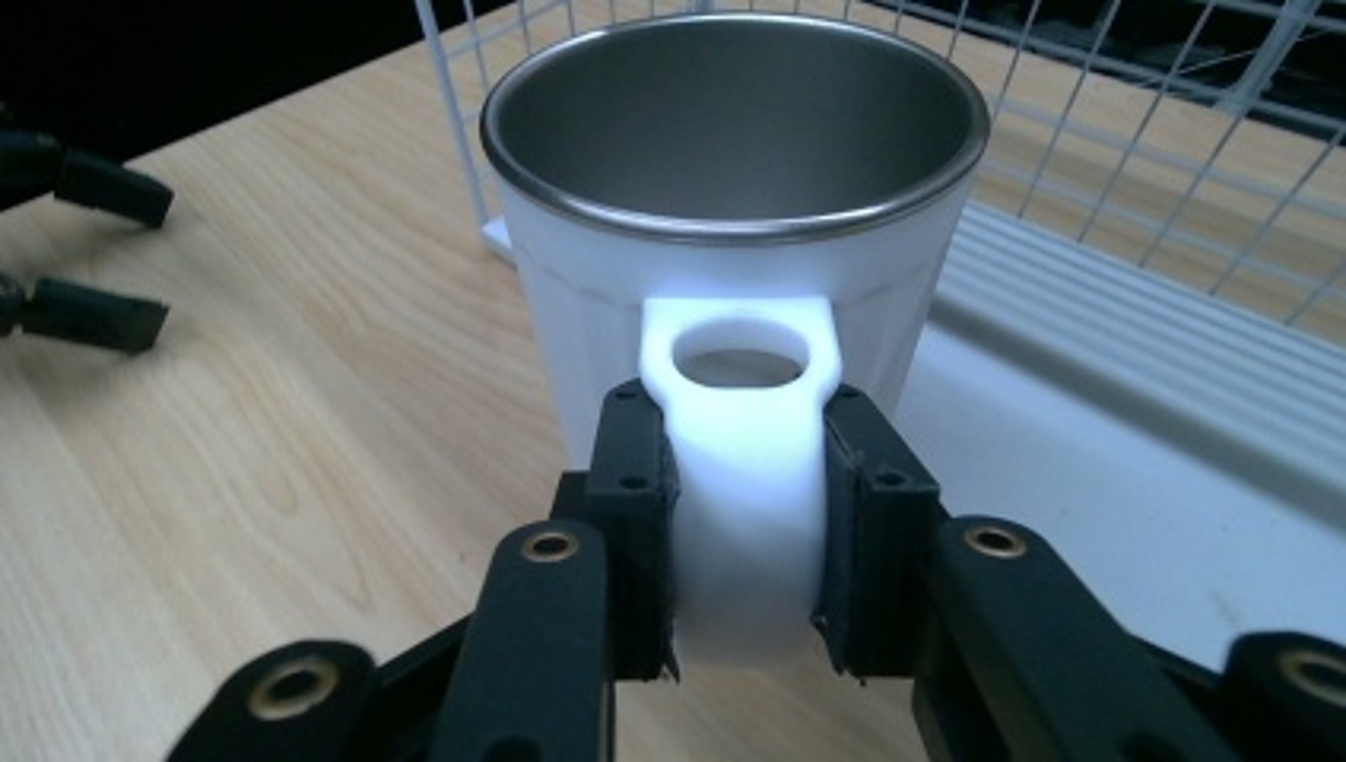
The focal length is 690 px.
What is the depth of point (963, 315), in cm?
26.1
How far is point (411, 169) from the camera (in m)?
0.362
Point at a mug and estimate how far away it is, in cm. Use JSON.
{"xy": [690, 280], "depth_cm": 9.5}
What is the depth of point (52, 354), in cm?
28.0
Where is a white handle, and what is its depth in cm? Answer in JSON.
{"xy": [741, 423], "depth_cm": 8.1}
